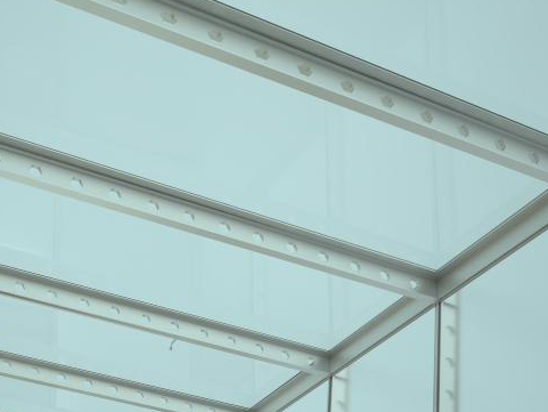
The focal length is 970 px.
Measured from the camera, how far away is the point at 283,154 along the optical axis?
7.45 m

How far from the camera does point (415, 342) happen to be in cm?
878

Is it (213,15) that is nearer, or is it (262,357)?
(213,15)

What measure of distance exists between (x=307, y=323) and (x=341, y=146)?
2557 mm

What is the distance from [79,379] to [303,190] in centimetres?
396

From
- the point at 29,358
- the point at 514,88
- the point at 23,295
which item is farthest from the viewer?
the point at 29,358

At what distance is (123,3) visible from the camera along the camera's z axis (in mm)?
6298

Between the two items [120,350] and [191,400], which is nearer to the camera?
[120,350]

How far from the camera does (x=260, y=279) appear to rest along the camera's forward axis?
348 inches

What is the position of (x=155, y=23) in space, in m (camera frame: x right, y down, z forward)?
(-0.68, -0.96, 6.12)

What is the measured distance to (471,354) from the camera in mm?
7977

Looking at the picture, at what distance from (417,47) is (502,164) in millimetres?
1090

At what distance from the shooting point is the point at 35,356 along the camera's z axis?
10.2 meters

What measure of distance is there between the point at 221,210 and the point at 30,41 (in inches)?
80.7

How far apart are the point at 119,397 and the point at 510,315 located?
181 inches

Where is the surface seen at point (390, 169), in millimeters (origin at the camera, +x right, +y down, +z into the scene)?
(825, -227, 7600)

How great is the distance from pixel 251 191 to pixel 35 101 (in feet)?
5.67

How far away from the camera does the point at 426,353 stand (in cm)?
856

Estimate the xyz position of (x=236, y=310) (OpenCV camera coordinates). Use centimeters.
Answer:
(-34, 92, 931)

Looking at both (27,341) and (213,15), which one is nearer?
(213,15)

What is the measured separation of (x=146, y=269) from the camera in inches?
343

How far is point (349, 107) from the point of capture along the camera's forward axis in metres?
6.69

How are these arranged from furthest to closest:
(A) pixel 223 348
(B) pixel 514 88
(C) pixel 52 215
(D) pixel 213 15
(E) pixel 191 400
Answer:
(E) pixel 191 400 > (A) pixel 223 348 > (C) pixel 52 215 > (B) pixel 514 88 > (D) pixel 213 15
